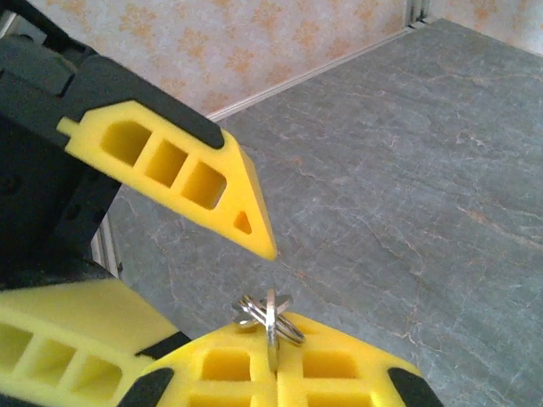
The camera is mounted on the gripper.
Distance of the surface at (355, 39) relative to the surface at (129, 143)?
About 745 mm apart.
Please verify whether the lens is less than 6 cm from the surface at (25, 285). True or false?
false
